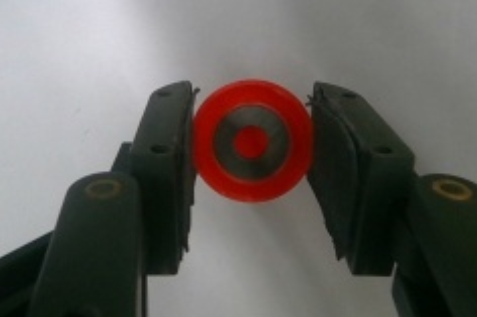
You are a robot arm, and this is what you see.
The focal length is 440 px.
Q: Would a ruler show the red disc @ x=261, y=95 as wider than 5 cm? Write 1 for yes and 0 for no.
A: 0
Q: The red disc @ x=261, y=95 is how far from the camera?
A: 87 mm.
